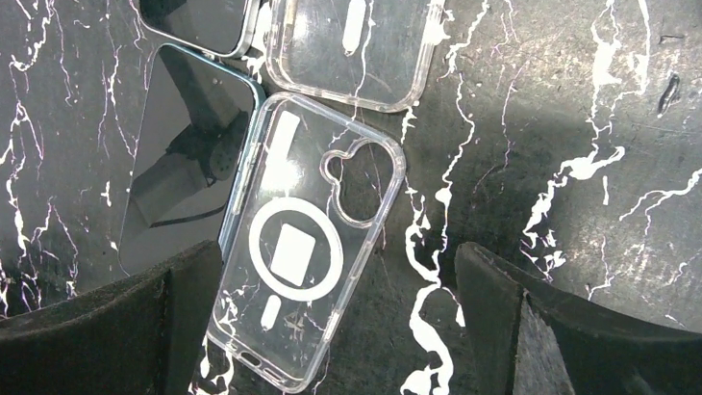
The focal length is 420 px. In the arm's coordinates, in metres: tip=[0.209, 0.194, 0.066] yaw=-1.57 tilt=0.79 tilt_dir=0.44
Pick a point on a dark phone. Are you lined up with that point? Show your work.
Dark phone: at (203, 101)
Spot straight below the gripper: (385, 220)
Gap right in the image: about -0.098 m
Gap up in the image: about 0.057 m
Image right, in the arm's axes = (cos(yaw), sin(yaw)) = (cos(-1.57), sin(-1.57)) = (0.001, -1.000)
Image up, in the arm's axes = (-sin(yaw), cos(yaw)) = (1.000, 0.001)
Move = gap right * image right + gap up * image up = -0.098 * (0.001, -1.000) + 0.057 * (1.000, 0.001) = (0.057, 0.098) m
New position = tip + move = (0.209, 0.194) + (0.057, 0.098) = (0.266, 0.292) m
Length of the move = sqrt(0.057^2 + 0.098^2) = 0.113 m
Lined up (within 0.02 m)? 0.113 >= 0.02, so no
